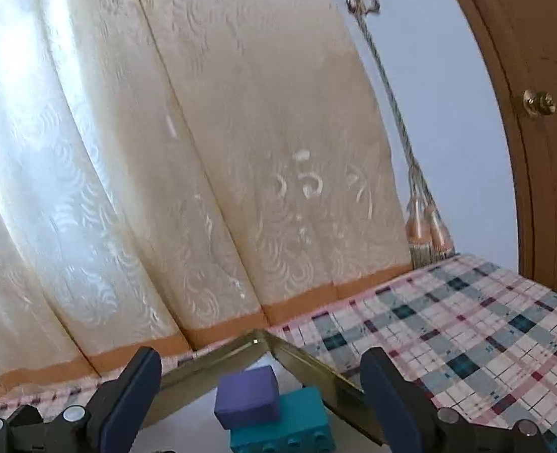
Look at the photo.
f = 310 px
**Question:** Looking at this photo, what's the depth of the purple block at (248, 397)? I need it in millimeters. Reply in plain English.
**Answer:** The camera sees the purple block at (248, 397) at a depth of 164 millimeters.

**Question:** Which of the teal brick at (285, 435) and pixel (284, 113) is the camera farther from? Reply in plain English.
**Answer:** When the teal brick at (285, 435) and pixel (284, 113) are compared by camera distance, the farther is pixel (284, 113).

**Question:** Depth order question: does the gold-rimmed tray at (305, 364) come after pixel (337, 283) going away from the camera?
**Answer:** Nope

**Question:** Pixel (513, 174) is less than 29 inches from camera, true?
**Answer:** Yep

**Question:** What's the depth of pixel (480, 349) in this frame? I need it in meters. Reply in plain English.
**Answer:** In this image, the depth of pixel (480, 349) is roughly 0.20 meters.

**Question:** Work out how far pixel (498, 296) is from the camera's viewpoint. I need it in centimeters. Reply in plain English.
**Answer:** From the lens, pixel (498, 296) is about 26 centimeters away.

